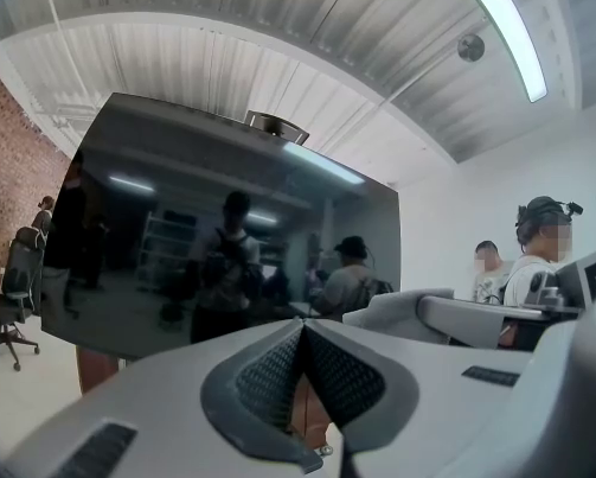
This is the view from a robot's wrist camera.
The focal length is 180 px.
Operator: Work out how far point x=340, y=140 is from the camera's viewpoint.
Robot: 215.2 cm
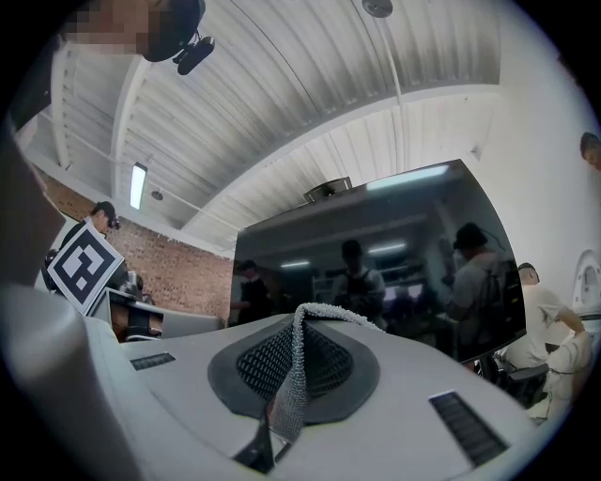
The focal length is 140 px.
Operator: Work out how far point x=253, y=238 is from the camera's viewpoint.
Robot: 86.1 cm
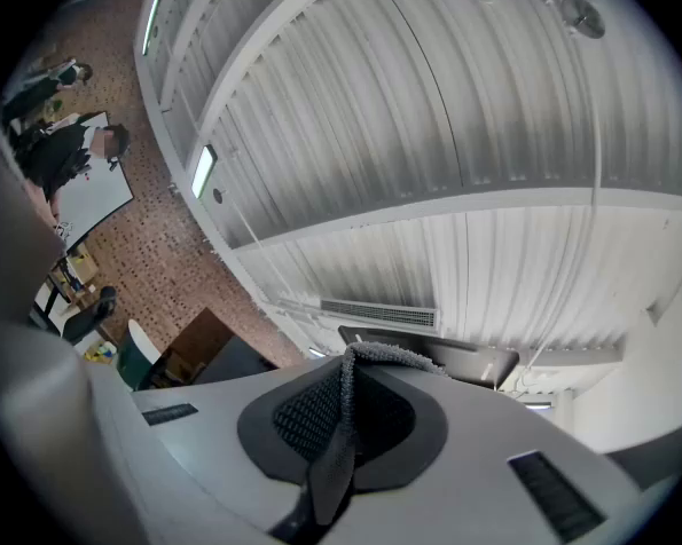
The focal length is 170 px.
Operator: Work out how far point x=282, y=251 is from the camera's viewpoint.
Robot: 246.8 cm
